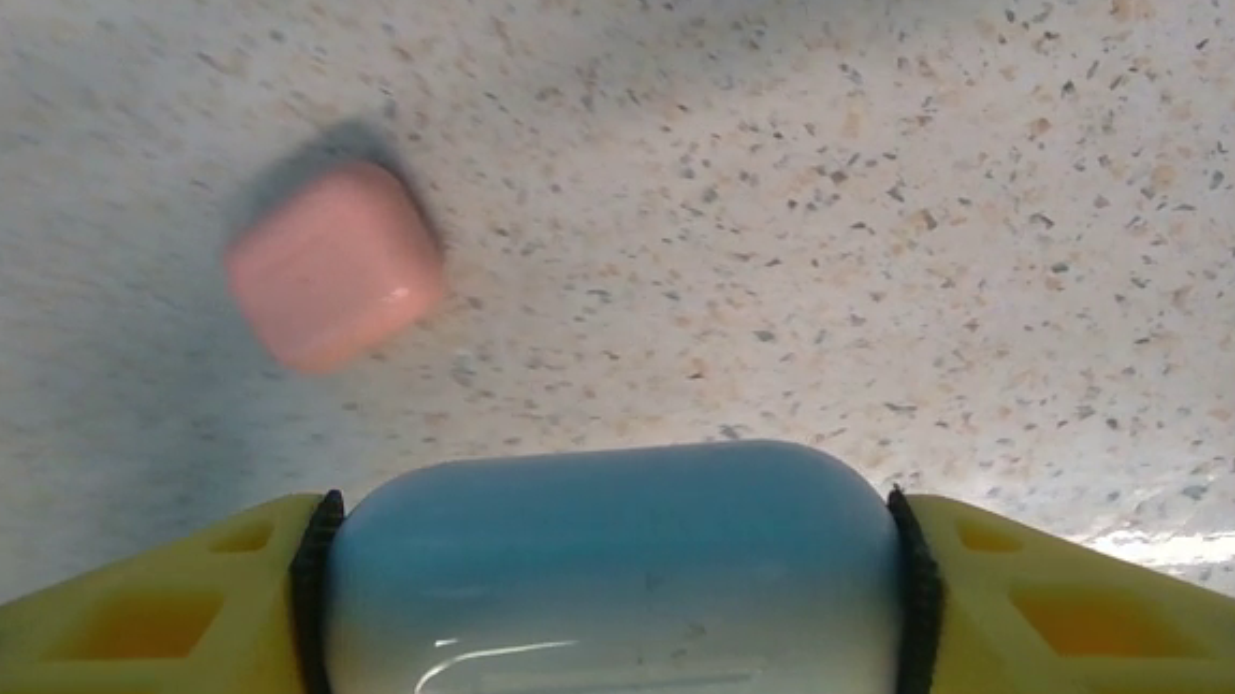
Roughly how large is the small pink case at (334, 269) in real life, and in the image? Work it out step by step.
Physical size ≈ 4.2 cm
Edge pixels: (292, 197), (377, 342)
Apparent size = sqrt((377 - 292)^2 + (342 - 197)^2) = 168 px
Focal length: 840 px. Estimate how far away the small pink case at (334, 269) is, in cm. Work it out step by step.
Depth = focal length * physical size / apparent size = 840 * 4.2 / 168 = 21.0 cm
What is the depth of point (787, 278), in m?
0.192
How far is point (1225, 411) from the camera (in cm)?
16.8
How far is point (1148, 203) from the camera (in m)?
0.165
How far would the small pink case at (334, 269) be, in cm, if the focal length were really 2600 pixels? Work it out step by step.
Depth = focal length * physical size / apparent size = 2600 * 4.2 / 168 = 65.0 cm
